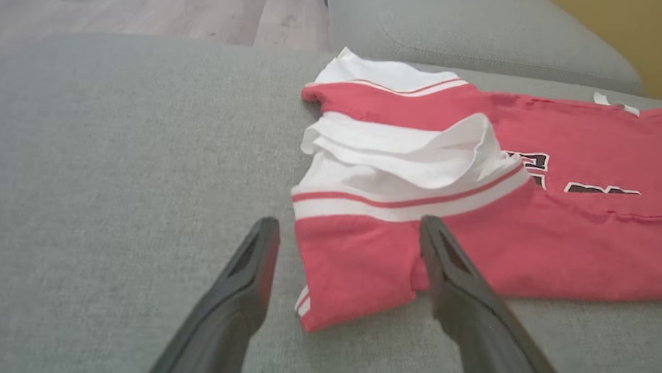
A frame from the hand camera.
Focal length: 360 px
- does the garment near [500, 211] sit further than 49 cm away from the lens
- No.
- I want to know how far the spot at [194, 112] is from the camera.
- That's 28.3 cm.
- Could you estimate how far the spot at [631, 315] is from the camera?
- It's roughly 19.6 cm from the lens.
